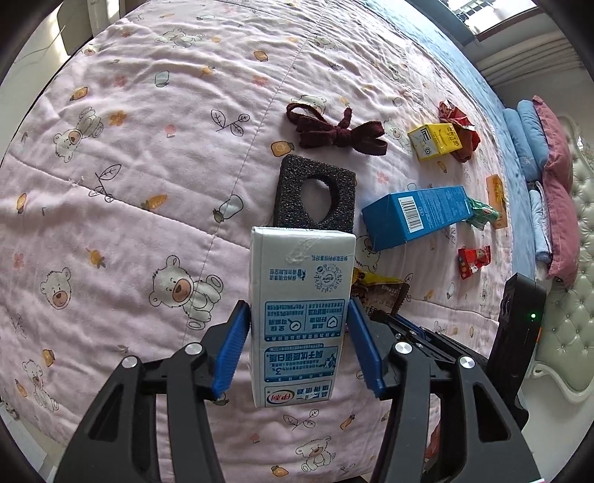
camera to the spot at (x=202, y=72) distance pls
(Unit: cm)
17 cm

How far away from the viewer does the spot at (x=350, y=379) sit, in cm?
20 cm

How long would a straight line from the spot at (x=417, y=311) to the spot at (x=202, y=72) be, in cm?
37 cm

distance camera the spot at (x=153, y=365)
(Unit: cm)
7 cm

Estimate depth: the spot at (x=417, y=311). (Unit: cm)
25 cm

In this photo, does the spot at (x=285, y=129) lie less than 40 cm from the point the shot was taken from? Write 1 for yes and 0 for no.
1

